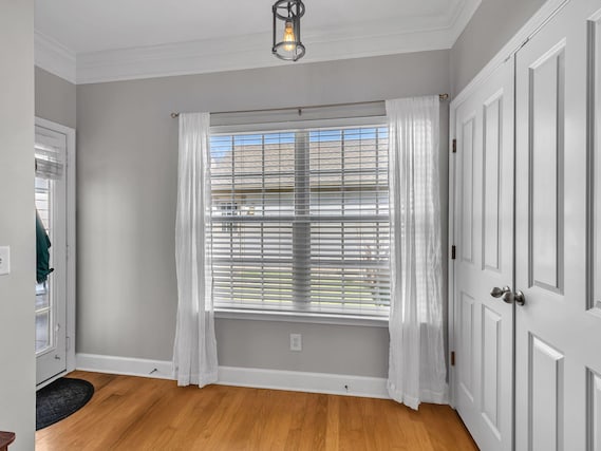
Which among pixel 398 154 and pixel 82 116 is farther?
pixel 82 116

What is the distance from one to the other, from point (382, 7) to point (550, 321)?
6.98 feet

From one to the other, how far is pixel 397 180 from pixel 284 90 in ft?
3.67

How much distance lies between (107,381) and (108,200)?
1.52m

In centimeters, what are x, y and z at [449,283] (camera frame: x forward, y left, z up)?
(245, -105, -41)

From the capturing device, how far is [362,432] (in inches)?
84.1

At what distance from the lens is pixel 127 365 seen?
2870 mm

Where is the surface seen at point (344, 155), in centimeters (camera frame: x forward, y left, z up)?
(260, -33, 53)

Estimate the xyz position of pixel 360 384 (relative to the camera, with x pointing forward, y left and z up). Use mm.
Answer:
(2579, -451, -1206)

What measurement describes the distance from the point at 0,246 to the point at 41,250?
0.96 metres

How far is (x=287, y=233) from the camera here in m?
2.68

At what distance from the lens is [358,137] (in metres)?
2.58

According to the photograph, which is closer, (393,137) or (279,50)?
(279,50)

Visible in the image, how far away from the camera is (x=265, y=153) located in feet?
8.80

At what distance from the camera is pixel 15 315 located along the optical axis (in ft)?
4.61

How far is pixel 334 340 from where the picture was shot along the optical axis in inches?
103

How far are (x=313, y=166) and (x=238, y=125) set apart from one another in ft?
2.26

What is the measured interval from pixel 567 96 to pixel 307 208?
1713 millimetres

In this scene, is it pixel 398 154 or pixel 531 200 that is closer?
pixel 531 200

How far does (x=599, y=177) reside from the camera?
3.55 feet

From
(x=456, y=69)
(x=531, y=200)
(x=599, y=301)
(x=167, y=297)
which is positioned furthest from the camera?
(x=167, y=297)

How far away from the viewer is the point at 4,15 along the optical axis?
53.4 inches

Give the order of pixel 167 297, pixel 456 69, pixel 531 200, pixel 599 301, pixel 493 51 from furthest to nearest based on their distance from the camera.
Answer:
pixel 167 297 → pixel 456 69 → pixel 493 51 → pixel 531 200 → pixel 599 301
